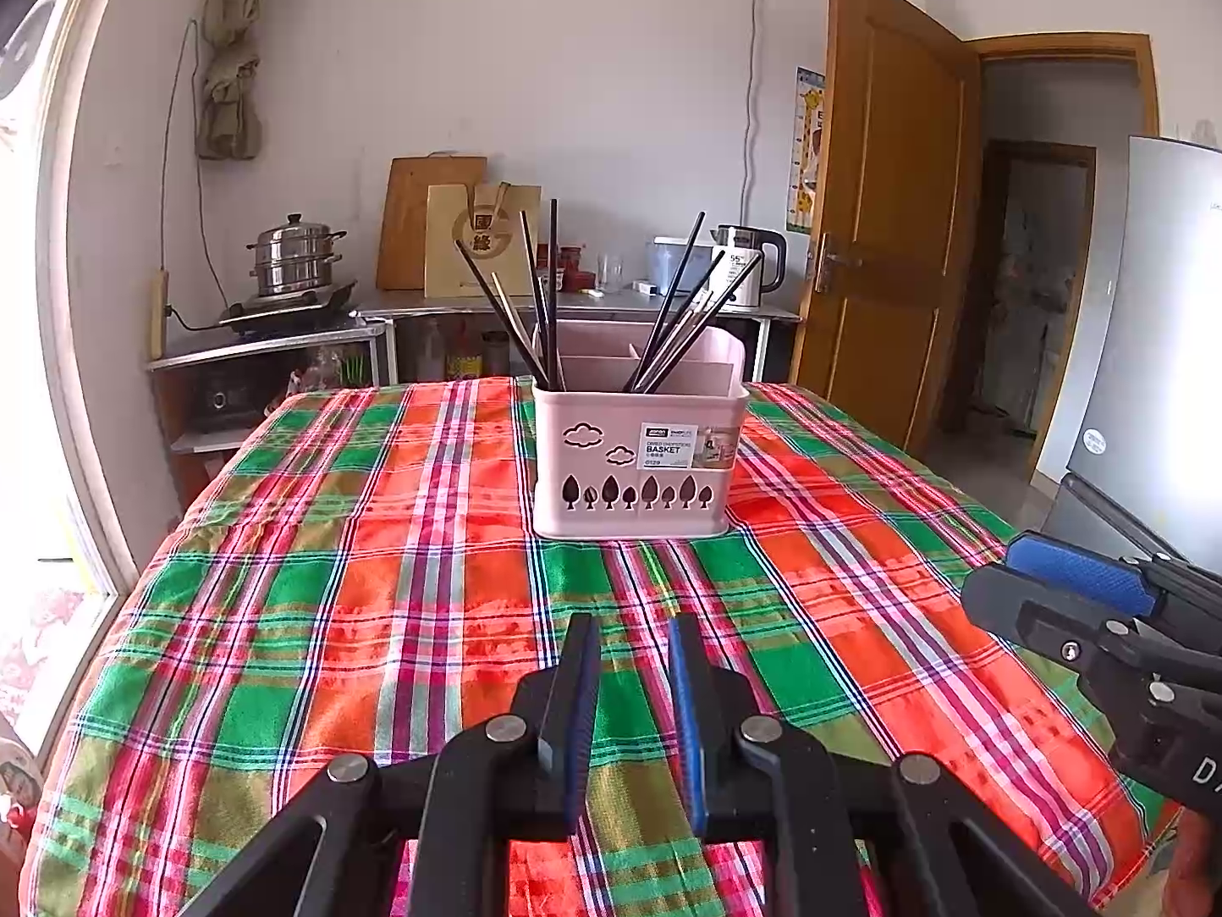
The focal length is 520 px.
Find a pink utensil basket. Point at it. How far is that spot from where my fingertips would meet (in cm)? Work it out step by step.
Where the fingertips would meet: pixel (638, 629), depth: about 13.1 cm
Pink utensil basket: pixel (624, 464), depth: about 35.4 cm
Forward = object depth - fingertip depth = 35.4 - 13.1 = 22.3 cm
Right of the fingertips: about -1.0 cm
Down from the fingertips: about -5.5 cm
Distance = sqrt(forward^2 + right^2 + down^2) = sqrt(22.3^2 + (-1.0)^2 + (-5.5)^2) = 23.0 cm
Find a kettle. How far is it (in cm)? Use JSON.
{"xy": [740, 242], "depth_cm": 125.6}
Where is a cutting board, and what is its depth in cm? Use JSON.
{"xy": [412, 174], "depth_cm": 126.4}
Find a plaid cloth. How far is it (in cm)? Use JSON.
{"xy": [360, 587], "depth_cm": 29.4}
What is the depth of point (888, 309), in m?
1.501
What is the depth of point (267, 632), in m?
0.246
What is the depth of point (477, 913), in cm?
4.4
